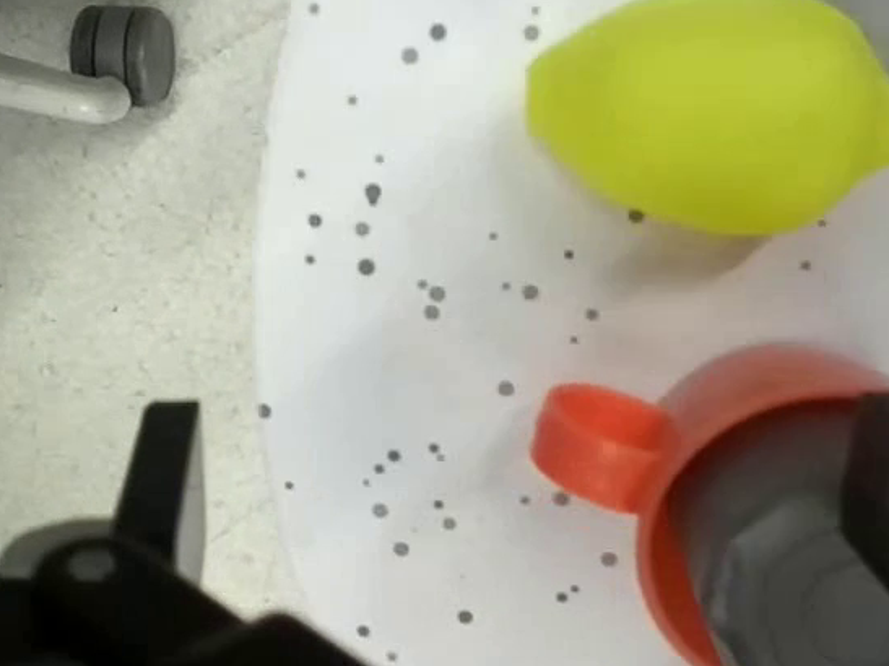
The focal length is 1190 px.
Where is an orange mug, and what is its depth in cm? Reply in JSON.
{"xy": [615, 441], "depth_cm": 19.3}
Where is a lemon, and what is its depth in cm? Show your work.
Pixel: (715, 108)
Endpoints: (595, 190), (853, 24)
Span in pixels = √((853 − 595)² + (190 − 24)²) = 307 px
Physical span ≈ 4.4 cm
Distance from the camera = focal length × physical span ÷ span in pixels = 1190 × 4.4 ÷ 307 = 17.1 cm
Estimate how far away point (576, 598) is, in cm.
24.2
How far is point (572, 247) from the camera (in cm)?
22.2
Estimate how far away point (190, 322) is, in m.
0.832
